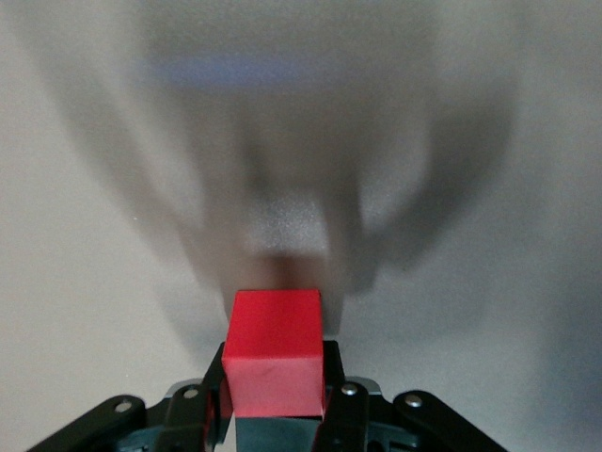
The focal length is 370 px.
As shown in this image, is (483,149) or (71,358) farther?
(71,358)

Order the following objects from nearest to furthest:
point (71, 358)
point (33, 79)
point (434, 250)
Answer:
point (33, 79) < point (434, 250) < point (71, 358)

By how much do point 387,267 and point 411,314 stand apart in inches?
1.25

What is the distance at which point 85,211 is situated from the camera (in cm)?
14.0

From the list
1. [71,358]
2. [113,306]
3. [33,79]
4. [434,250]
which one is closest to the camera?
[33,79]

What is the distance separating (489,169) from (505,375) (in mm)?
124

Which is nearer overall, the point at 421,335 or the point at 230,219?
the point at 230,219

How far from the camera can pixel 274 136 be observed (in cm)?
12.1

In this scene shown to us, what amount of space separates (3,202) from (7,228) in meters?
0.012

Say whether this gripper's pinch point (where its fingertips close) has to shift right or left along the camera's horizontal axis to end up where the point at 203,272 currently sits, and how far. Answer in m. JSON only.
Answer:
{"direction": "left", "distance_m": 0.032}

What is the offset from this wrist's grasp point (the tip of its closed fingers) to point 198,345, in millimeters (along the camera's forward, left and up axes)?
(18, 42, 1)

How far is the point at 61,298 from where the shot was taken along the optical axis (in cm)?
16.7

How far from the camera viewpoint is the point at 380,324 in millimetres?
170

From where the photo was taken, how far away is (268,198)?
0.441 ft

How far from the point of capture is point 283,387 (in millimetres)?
129

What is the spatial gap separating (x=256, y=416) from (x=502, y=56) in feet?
0.482

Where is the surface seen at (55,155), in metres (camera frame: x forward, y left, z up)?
(0.127, 0.087, 0.025)

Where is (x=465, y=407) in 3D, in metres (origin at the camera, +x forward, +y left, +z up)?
(0.207, -0.093, -0.103)

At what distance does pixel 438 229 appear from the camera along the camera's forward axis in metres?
0.140

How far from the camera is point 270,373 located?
0.127 m

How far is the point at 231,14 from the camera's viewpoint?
0.101 metres

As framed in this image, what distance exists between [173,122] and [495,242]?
12.7cm

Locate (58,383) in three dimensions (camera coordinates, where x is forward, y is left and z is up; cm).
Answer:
(20.4, 13.9, -8.9)

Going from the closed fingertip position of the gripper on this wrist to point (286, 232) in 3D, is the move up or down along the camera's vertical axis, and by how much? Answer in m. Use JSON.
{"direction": "up", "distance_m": 0.058}

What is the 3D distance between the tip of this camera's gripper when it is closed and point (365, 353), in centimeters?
4.6

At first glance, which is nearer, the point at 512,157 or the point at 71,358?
the point at 512,157

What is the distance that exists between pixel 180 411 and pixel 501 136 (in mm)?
132
